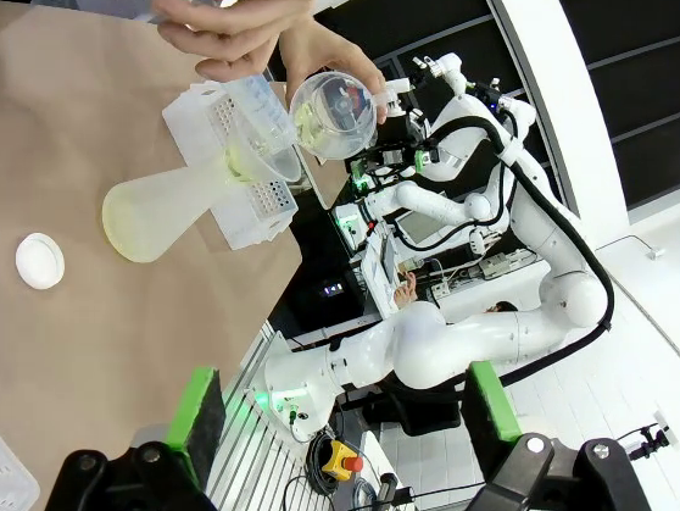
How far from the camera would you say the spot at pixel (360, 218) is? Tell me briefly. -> Approximately 2.05m.
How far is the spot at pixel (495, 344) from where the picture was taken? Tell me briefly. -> It's 0.78m away.
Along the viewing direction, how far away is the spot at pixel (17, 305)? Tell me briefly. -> 0.32m from the camera.
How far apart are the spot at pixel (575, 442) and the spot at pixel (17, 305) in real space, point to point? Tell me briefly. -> I'd say 3.13m.
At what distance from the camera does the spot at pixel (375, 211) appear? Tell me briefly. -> I'd estimate 1.98m.
